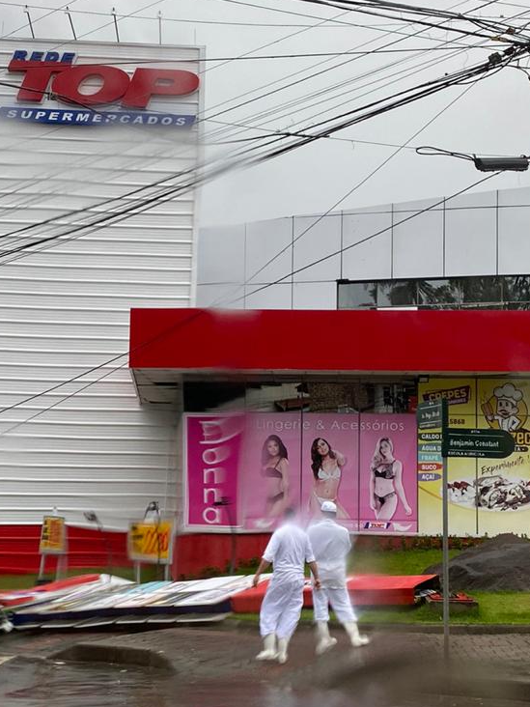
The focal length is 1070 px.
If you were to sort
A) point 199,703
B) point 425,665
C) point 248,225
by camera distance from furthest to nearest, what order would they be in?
point 248,225
point 425,665
point 199,703

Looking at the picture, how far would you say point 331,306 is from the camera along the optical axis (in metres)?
27.9

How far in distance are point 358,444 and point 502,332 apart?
363 cm

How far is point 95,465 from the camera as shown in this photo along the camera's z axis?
908 inches

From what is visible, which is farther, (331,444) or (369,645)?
(331,444)

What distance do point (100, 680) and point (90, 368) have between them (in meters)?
13.0

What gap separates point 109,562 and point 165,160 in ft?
35.7

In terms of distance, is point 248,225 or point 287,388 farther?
point 248,225

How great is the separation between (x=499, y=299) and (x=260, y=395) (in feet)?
30.8

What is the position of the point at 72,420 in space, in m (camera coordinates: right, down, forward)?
(-4.21, 1.47, 23.28)

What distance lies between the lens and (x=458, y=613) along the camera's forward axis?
14600mm

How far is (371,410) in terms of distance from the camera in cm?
2089

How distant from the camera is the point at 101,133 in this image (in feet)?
33.9

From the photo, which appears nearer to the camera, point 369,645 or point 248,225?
point 369,645

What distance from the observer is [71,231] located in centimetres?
2112

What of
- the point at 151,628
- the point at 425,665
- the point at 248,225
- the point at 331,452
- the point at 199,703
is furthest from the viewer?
the point at 248,225

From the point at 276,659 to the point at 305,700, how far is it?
2.61 meters

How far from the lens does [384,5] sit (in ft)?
39.6

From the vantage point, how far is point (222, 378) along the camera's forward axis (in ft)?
68.4

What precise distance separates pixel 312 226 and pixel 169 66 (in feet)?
20.3

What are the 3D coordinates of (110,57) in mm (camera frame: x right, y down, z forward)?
(-3677, -7018, 25795)

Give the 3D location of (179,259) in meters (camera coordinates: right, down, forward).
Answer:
(-2.00, -2.18, 24.95)

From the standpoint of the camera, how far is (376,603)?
15019 mm
